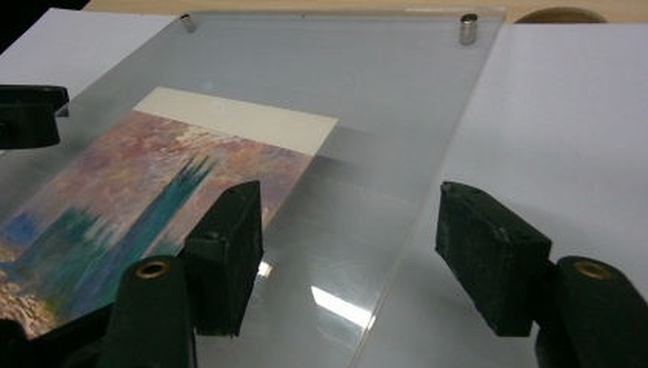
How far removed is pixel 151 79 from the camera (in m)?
0.27

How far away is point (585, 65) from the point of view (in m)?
0.15

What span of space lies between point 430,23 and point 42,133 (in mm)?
226

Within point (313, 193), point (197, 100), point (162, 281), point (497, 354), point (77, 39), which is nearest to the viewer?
point (162, 281)

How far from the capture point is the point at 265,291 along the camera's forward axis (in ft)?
0.48

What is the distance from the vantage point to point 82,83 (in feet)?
1.01

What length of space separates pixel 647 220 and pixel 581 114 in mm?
48

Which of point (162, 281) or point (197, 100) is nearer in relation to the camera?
point (162, 281)

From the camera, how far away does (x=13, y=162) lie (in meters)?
0.27

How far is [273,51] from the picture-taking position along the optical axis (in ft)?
0.77

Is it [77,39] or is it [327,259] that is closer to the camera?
[327,259]

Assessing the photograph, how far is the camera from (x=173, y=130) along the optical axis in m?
0.17

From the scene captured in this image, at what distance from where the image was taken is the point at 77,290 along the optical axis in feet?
0.41

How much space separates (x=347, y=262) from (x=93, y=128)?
0.24m

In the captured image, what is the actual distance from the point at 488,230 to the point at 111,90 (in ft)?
1.04

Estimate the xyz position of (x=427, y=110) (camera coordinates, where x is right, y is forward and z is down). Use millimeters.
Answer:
(51, 166, -37)

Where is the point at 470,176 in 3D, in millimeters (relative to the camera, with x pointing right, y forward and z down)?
(62, 142, -3)

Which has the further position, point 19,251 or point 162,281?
point 19,251

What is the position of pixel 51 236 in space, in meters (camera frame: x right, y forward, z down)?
(-0.121, 0.147, 0.023)

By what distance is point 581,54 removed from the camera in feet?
0.49

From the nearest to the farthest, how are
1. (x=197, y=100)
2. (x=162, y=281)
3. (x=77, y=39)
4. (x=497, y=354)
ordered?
(x=162, y=281) → (x=497, y=354) → (x=197, y=100) → (x=77, y=39)

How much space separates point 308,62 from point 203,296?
0.589 ft

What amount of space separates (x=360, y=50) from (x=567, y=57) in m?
0.10
